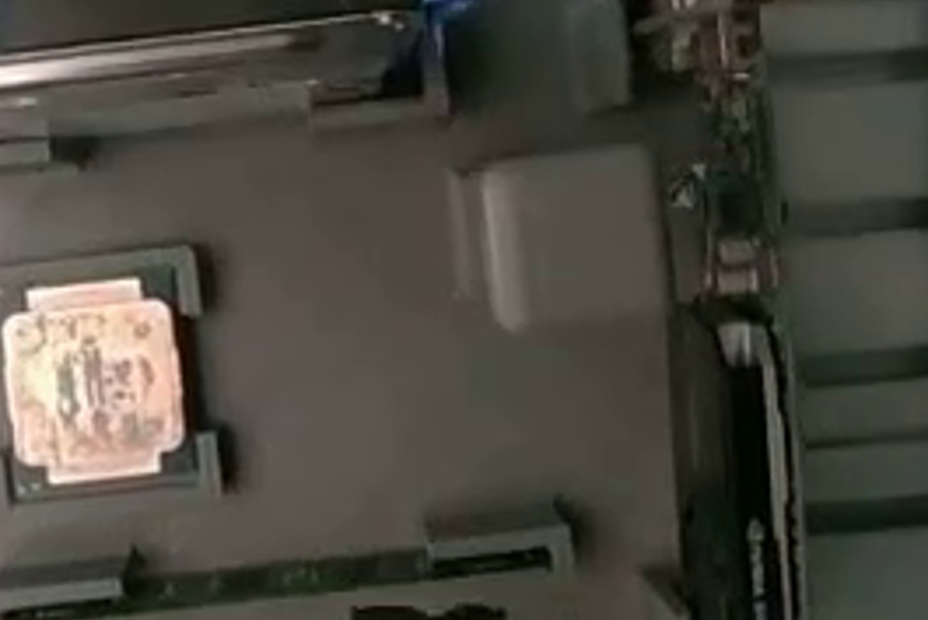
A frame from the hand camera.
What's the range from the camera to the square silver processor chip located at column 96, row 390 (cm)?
Approximately 34.3 centimetres.

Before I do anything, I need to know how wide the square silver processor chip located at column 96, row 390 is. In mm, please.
Approximately 43 millimetres.

